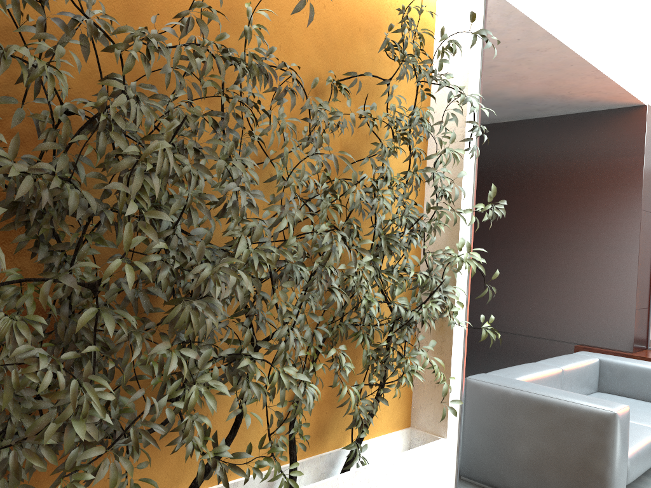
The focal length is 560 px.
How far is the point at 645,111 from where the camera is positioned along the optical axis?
5431mm

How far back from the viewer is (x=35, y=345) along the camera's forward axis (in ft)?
5.48

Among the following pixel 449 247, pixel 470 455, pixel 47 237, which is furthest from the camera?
pixel 470 455

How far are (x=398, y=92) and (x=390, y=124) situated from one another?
42 centimetres

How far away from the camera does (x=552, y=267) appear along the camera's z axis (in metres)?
5.99

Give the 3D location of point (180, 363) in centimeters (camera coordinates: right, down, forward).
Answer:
(-43, 36, 168)

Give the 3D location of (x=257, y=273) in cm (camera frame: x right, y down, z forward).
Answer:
(-22, 10, 182)

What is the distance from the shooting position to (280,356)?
216 centimetres

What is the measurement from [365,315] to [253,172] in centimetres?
96

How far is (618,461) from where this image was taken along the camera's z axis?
2.99 metres

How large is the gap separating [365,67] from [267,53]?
908 mm

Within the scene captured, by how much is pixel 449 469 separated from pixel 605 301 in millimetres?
3265

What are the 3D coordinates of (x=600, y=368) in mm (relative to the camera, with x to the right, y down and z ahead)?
(2281, 1031, 4677)

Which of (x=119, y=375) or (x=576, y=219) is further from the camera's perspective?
(x=576, y=219)

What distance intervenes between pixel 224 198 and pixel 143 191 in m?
0.42

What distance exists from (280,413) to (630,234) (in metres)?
4.50

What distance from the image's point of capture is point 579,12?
13.9ft

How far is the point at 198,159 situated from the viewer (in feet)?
6.03

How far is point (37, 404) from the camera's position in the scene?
167 cm

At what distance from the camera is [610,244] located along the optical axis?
5595 mm

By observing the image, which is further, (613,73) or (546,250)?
(546,250)

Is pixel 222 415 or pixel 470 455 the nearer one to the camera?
pixel 222 415

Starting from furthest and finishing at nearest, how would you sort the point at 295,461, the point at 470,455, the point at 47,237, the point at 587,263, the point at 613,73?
1. the point at 587,263
2. the point at 613,73
3. the point at 470,455
4. the point at 295,461
5. the point at 47,237
